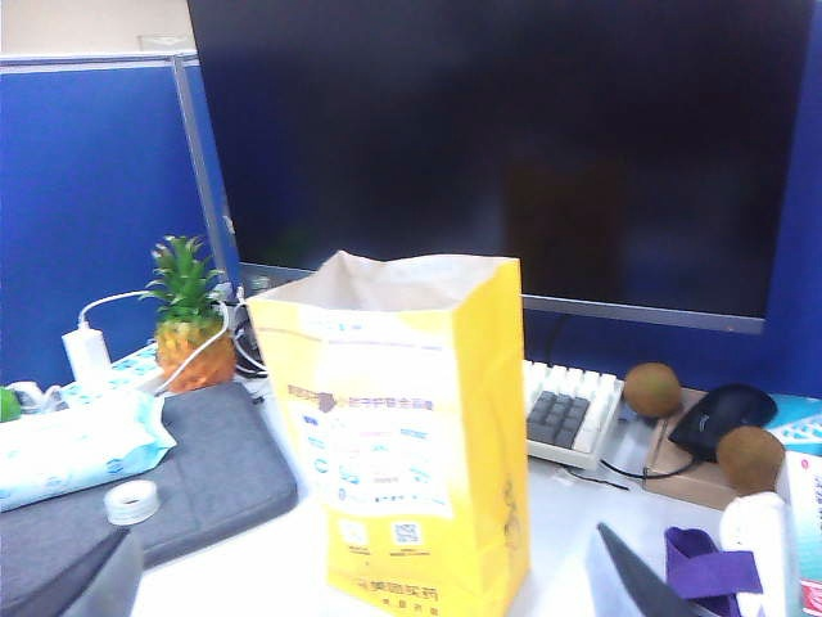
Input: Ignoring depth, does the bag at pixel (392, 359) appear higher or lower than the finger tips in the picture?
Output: higher
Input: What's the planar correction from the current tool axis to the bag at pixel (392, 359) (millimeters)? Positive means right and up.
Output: -12, -133
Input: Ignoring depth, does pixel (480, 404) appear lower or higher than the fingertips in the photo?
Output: higher
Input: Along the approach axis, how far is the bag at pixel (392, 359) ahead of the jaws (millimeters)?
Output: 226
